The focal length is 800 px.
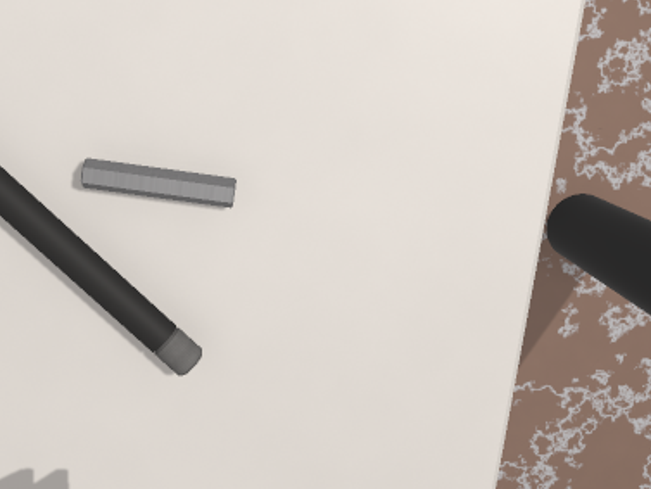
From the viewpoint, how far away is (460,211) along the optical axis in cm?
23.5

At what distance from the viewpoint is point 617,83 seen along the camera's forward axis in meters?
1.063

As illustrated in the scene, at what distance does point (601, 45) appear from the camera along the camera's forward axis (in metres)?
1.049

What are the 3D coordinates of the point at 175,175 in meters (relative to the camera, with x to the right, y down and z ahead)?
(-0.042, -0.019, 0.219)

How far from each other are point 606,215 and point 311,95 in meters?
0.831

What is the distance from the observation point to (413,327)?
243 millimetres

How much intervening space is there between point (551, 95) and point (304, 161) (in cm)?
7.1

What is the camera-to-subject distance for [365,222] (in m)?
0.233

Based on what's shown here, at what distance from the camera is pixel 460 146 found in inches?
9.08

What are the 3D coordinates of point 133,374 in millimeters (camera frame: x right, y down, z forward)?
(-58, 39, 238)

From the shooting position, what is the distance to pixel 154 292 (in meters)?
0.232

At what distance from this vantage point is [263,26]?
21.7cm
